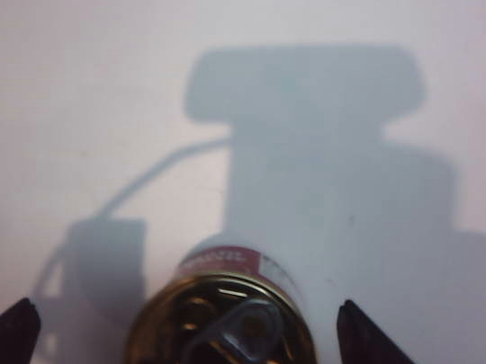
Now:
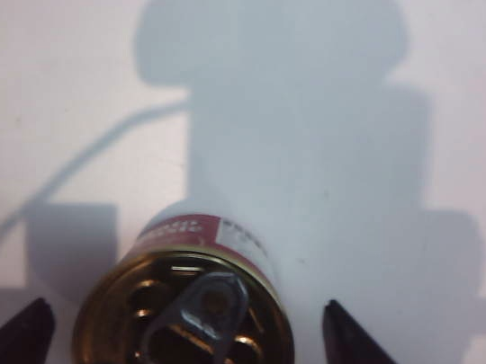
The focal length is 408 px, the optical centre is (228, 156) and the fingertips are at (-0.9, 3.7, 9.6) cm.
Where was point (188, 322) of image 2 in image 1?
[227, 341]
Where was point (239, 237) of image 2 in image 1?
[278, 273]
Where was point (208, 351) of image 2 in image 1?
out of view
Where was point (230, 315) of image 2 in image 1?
[265, 340]
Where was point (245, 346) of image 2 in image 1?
out of view
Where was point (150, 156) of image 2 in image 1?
[196, 188]
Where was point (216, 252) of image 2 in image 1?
[261, 282]
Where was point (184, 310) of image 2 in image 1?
[224, 330]
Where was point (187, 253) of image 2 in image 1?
[235, 279]
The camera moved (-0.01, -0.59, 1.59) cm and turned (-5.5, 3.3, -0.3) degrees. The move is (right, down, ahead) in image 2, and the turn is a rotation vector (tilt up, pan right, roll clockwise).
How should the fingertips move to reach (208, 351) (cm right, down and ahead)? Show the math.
Same point in image 1: out of view, so can't triangulate
Depth ≈ 9.9 cm
Right of the camera = (x − centre x) × depth / focal length = (208 − 228) × 9.9 / 408 = -0.5 cm
Down from the camera = (y − centre y) × depth / focal length = (351 − 156) × 9.9 / 408 = 4.7 cm
Offset = (right, down, depth) − fingertips = (-0.5, 4.7, 9.9) − (-0.9, 3.7, 9.6) = (0.4, 1.0, 0.3) cm
Is that point where the fingertips would close? yes
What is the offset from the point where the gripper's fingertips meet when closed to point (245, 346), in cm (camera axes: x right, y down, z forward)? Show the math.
Same point in image 1: out of view, so can't triangulate
Depth ≈ 10.0 cm
Right of the camera = (x − centre x) × depth / focal length = (245 − 228) × 10.0 / 408 = 0.4 cm
Down from the camera = (y − centre y) × depth / focal length = (346 − 156) × 10.0 / 408 = 4.7 cm
Offset = (right, down, depth) − fingertips = (0.4, 4.7, 10.0) − (-0.9, 3.7, 9.6) = (1.3, 1.0, 0.4) cm
Is that point where the fingertips would close? yes
